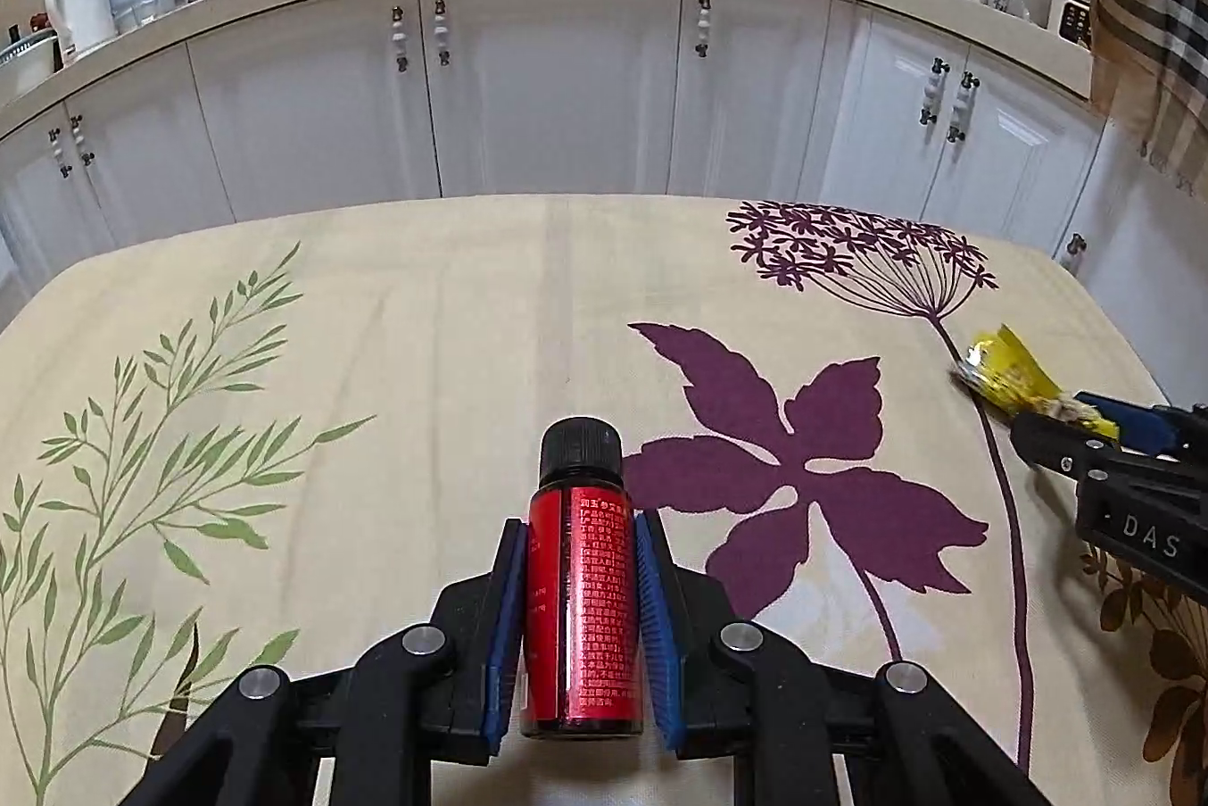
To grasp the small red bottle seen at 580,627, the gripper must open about 2cm.
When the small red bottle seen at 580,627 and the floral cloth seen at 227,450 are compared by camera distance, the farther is the floral cloth.
